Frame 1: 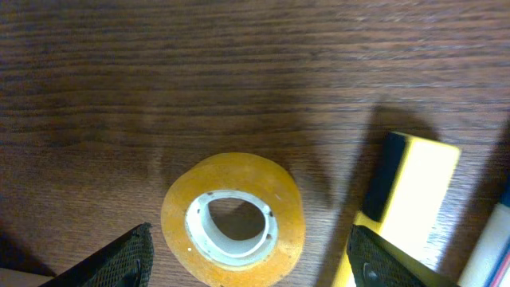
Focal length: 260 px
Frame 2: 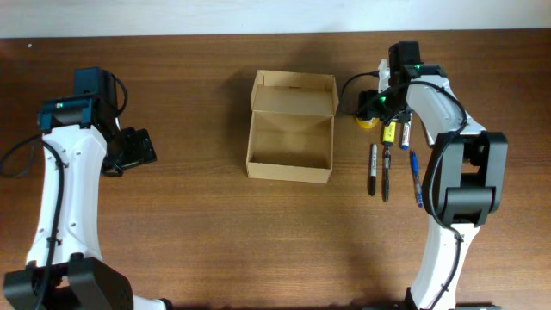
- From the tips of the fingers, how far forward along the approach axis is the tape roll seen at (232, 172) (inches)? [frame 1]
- 0.4 inches
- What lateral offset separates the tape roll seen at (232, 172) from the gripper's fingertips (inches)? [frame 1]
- 0.3 inches left
